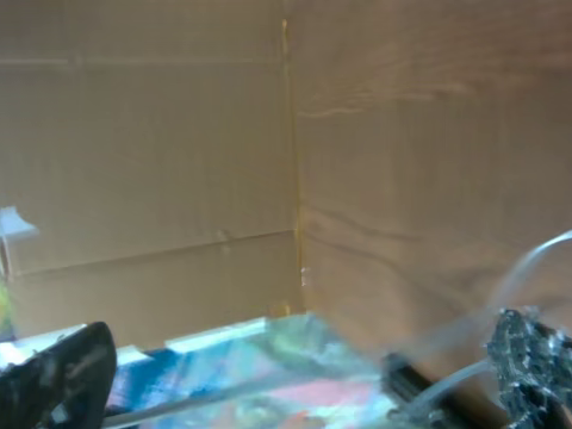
Estimate the camera's range to the point at [162, 186]. 78.9 centimetres
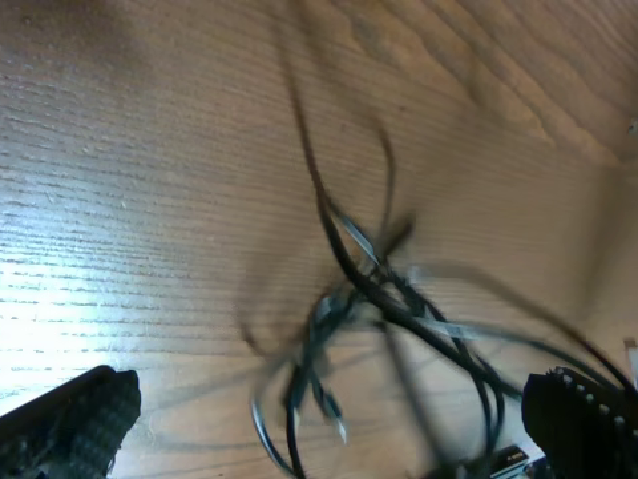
Estimate the camera's range to the point at [544, 382]. 9.8 centimetres
